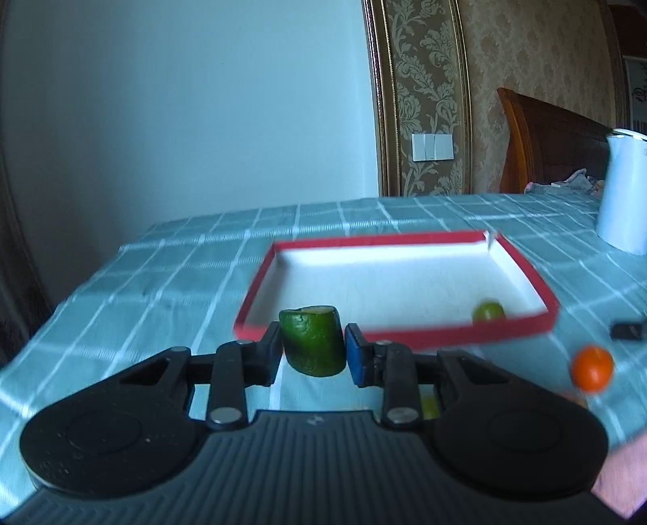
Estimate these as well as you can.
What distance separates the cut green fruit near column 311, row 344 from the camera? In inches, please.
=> Its depth is about 5.0 in.
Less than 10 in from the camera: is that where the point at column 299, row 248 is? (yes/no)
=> No.
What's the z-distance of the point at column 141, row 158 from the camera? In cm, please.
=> Close to 73.4 cm.
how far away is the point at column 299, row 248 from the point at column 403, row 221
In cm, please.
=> Looks like 23.5 cm.
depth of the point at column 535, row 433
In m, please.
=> It's about 0.044 m away.
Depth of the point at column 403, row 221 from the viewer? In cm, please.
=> Looks like 53.7 cm.
